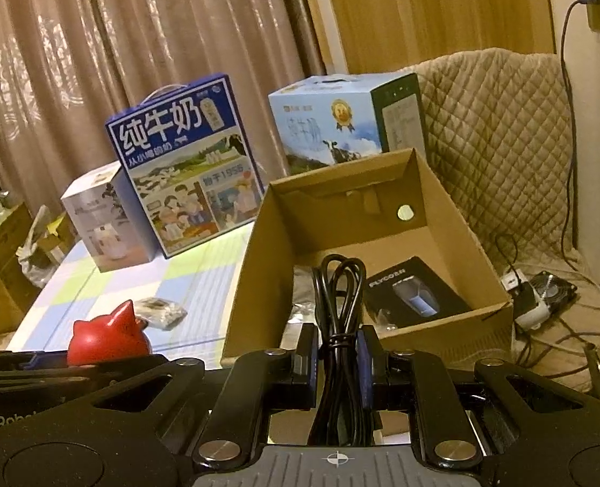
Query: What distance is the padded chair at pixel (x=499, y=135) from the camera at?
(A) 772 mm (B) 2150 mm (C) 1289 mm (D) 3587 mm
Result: A
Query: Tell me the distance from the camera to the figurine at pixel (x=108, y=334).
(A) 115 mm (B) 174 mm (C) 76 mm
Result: B
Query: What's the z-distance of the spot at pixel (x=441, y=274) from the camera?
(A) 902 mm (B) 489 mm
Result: B
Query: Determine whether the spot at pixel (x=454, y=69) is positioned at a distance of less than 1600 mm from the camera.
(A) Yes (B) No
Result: A
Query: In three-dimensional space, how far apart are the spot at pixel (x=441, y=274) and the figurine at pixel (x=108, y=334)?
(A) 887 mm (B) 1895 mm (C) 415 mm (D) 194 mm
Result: C
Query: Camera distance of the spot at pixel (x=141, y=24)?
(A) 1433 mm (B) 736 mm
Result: A
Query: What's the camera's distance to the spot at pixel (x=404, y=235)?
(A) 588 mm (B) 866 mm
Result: A
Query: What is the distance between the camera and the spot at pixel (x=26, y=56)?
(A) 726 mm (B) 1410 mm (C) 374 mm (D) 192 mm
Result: B
